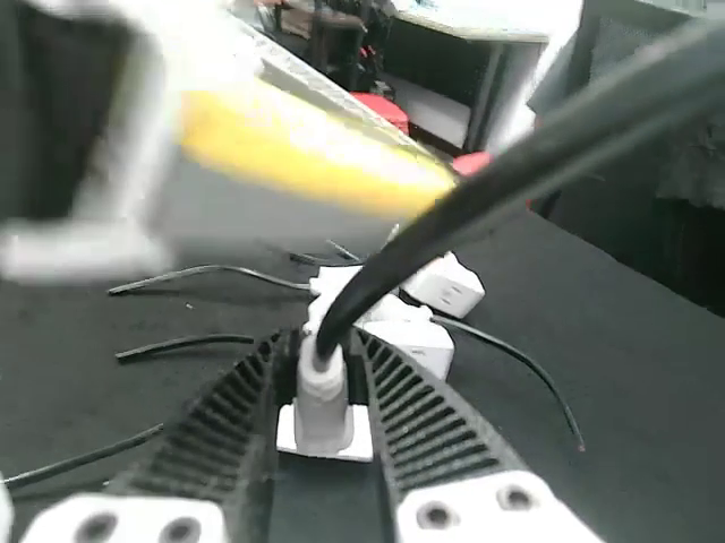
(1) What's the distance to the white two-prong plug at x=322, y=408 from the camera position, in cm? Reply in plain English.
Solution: I'd estimate 12.0 cm.
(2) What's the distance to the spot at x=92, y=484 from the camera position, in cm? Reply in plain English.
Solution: I'd estimate 22.1 cm.
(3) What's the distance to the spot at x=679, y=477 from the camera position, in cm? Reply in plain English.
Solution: I'd estimate 28.1 cm.
